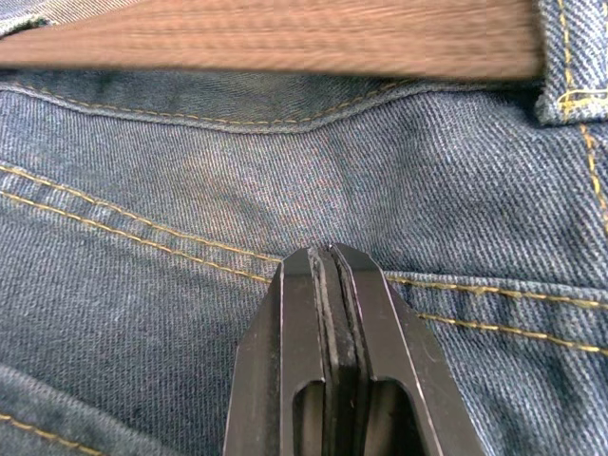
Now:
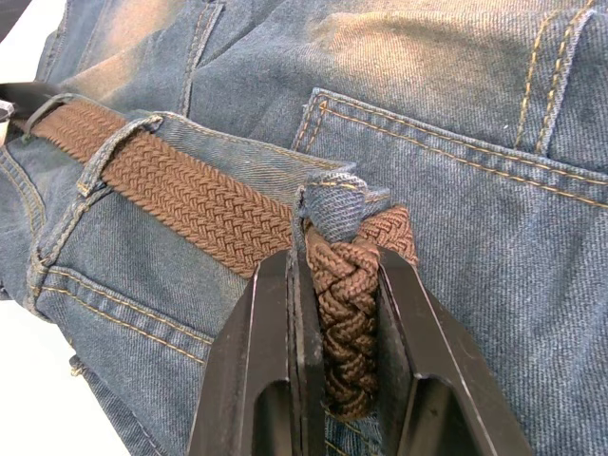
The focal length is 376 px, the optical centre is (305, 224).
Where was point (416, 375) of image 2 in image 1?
on the gripper
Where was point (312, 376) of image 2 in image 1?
on the gripper
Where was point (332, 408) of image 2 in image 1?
on the gripper
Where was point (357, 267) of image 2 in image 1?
moved
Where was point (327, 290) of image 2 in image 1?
moved
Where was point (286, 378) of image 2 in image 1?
on the gripper
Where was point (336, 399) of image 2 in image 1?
on the gripper
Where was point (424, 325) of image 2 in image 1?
on the gripper
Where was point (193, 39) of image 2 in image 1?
out of view
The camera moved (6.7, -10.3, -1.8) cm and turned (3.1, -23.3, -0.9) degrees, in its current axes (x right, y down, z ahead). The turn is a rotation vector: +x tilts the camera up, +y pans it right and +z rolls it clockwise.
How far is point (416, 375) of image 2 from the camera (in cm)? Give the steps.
Match in image 1: it moves with the camera, so can't triangulate
Estimated depth: about 5.8 cm
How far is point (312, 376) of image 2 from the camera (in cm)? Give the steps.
Match in image 1: it moves with the camera, so can't triangulate
Estimated depth: about 6.1 cm
